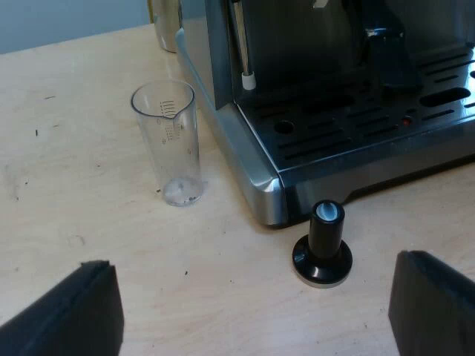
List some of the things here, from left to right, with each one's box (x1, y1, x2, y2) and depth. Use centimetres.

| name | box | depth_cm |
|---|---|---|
| clear plastic measuring cup | [131, 80, 203, 206] | 39.9 |
| metal cup | [152, 0, 180, 53] | 60.4 |
| silver espresso machine | [176, 0, 475, 227] | 45.1 |
| black coffee tamper | [292, 200, 353, 289] | 36.3 |

